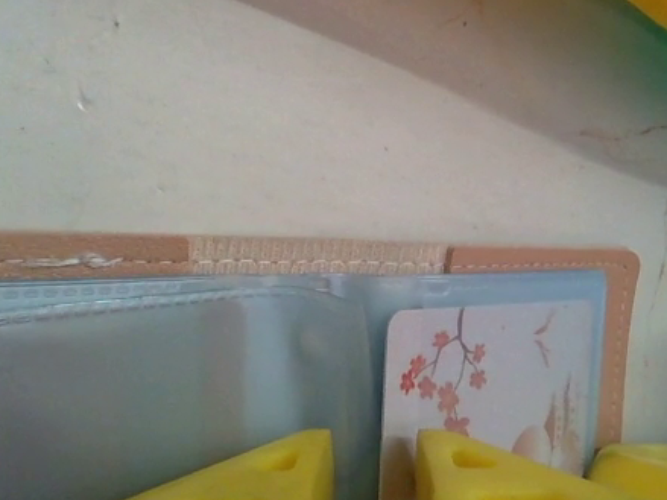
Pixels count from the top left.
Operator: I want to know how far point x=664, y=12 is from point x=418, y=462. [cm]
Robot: 8.3 centimeters
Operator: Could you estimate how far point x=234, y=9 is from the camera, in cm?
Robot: 8.9 centimeters
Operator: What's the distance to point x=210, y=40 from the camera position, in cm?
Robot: 8.8 centimeters
